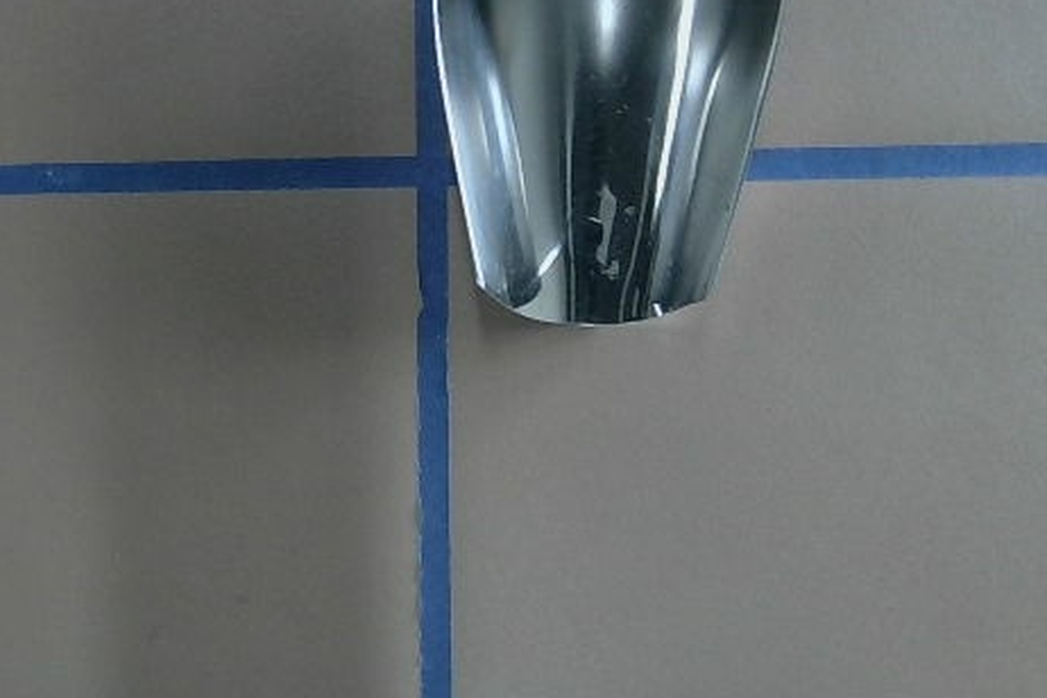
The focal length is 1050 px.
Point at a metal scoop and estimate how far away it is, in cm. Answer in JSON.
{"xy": [608, 64], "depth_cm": 30.0}
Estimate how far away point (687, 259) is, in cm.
30.6
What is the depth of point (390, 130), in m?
0.34
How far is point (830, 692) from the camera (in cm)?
32.7
